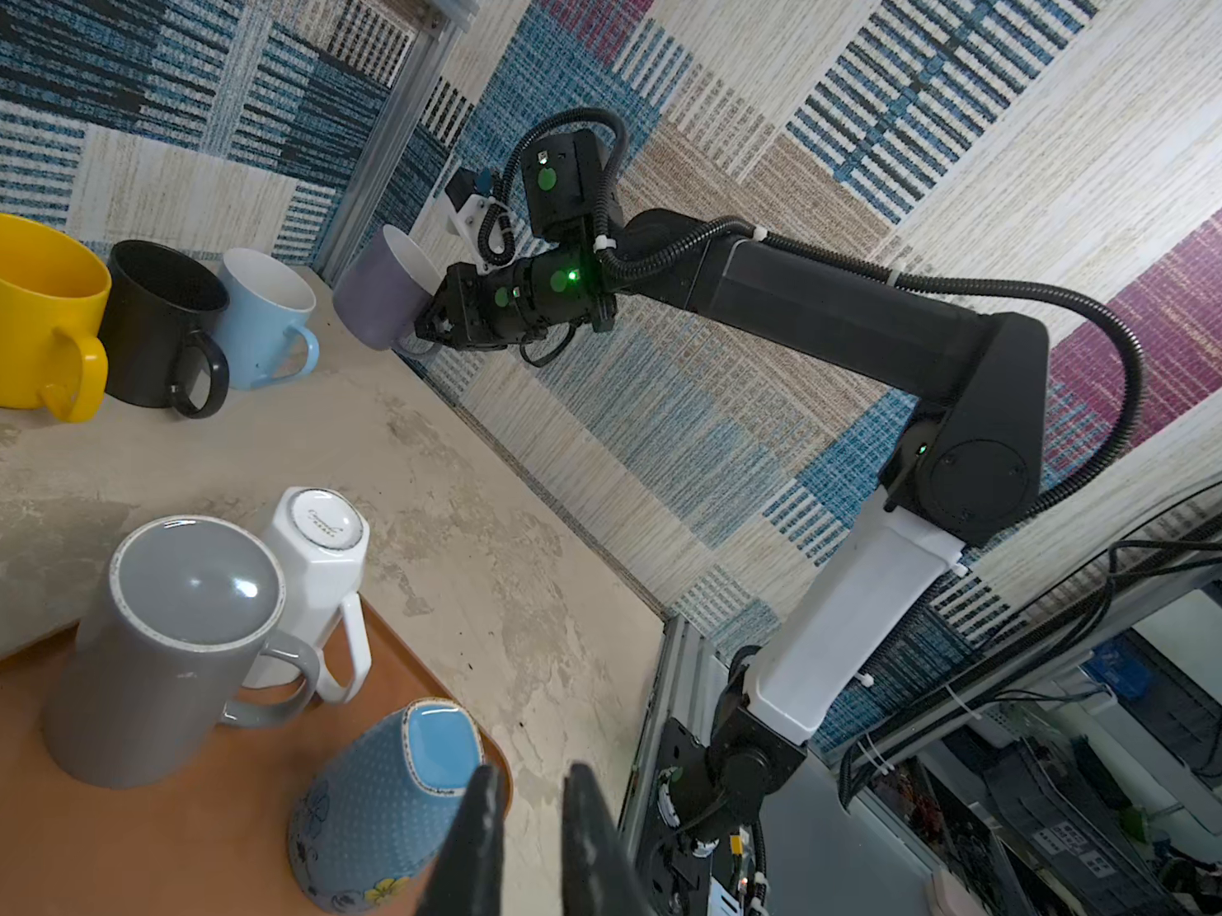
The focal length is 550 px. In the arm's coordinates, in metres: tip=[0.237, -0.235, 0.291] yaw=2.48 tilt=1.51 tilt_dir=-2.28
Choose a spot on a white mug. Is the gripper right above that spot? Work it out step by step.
White mug: at (315, 533)
Where the gripper would land: (534, 797)
Error right in the image ≈ -0.049 m
Error up in the image ≈ 0.213 m
Image right, in the arm's axes = (cos(yaw), sin(yaw)) = (cos(2.48), sin(2.48)) = (-0.789, 0.614)
Image up, in the arm's axes = (-sin(yaw), cos(yaw)) = (-0.614, -0.789)
Move = error right × image right + error up × image up = -0.049 × (-0.789, 0.614) + 0.213 × (-0.614, -0.789) = (-0.092, -0.198) m
Target = tip + move = (0.237, -0.235) + (-0.092, -0.198) = (0.145, -0.433) m
Distance to move = √((-0.092)² + (-0.198)²) = 0.218 m
Lined up (within 0.02 m)? 0.218 ≥ 0.02, so no
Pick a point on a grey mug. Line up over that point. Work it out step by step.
Grey mug: at (182, 616)
Where the gripper would land: (534, 797)
Error right in the image ≈ -0.082 m
Error up in the image ≈ 0.130 m
Image right, in the arm's axes = (cos(yaw), sin(yaw)) = (cos(2.48), sin(2.48)) = (-0.789, 0.614)
Image up, in the arm's axes = (-sin(yaw), cos(yaw)) = (-0.614, -0.789)
Move = error right × image right + error up × image up = -0.082 × (-0.789, 0.614) + 0.130 × (-0.614, -0.789) = (-0.015, -0.153) m
Target = tip + move = (0.237, -0.235) + (-0.015, -0.153) = (0.222, -0.388) m
Distance to move = √((-0.015)² + (-0.153)²) = 0.154 m
Lined up before the move (within 0.02 m)? 0.154 ≥ 0.02, so no
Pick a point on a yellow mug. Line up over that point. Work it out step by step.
Yellow mug: at (7, 345)
Where the gripper would land: (534, 797)
Error right in the image ≈ -0.264 m
Error up in the image ≈ 0.291 m
Image right, in the arm's axes = (cos(yaw), sin(yaw)) = (cos(2.48), sin(2.48)) = (-0.789, 0.614)
Image up, in the arm's axes = (-sin(yaw), cos(yaw)) = (-0.614, -0.789)
Move = error right × image right + error up × image up = -0.264 × (-0.789, 0.614) + 0.291 × (-0.614, -0.789) = (0.030, -0.392) m
Target = tip + move = (0.237, -0.235) + (0.030, -0.392) = (0.267, -0.627) m
Distance to move = √(0.030² + (-0.392)²) = 0.393 m
Lined up before the move (within 0.02 m)? 0.393 ≥ 0.02, so no
